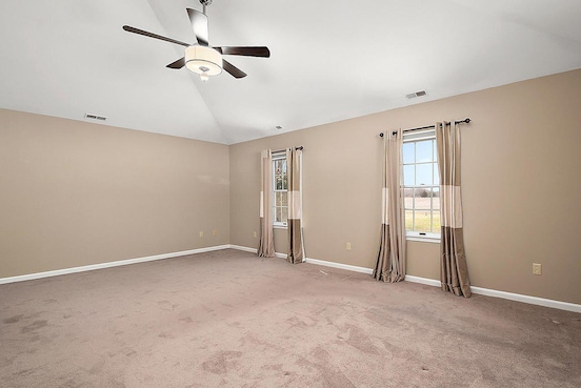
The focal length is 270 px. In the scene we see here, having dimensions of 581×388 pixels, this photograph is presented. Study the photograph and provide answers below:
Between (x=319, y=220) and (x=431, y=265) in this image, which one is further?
(x=319, y=220)

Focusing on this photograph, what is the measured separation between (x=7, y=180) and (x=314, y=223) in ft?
15.8

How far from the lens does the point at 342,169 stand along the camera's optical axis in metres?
4.70

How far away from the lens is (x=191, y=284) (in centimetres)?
393

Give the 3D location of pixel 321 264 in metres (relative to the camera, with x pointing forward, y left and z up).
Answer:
(4.97, -0.58, -1.30)

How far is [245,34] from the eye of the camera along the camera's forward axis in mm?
3493

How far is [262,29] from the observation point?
337cm

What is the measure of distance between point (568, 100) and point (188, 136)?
6.22 m

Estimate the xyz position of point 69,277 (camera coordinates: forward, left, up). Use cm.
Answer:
(441, 349, -133)

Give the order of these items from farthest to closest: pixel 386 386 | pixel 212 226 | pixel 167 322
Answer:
pixel 212 226
pixel 167 322
pixel 386 386

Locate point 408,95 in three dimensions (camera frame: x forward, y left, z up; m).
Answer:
(3.76, -1.66, 1.38)

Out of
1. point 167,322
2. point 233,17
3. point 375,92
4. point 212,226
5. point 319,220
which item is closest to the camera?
point 167,322

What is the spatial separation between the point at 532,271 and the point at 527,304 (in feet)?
1.22

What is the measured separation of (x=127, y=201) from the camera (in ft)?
17.5

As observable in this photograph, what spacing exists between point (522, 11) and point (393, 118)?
191 centimetres

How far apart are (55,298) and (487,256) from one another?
541 cm

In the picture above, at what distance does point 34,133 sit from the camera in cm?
443

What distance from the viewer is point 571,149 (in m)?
2.81

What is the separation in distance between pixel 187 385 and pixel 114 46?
4.22 metres

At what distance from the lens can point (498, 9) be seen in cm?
239

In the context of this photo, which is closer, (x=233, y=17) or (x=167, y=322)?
(x=167, y=322)

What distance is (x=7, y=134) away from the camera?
4.24 meters
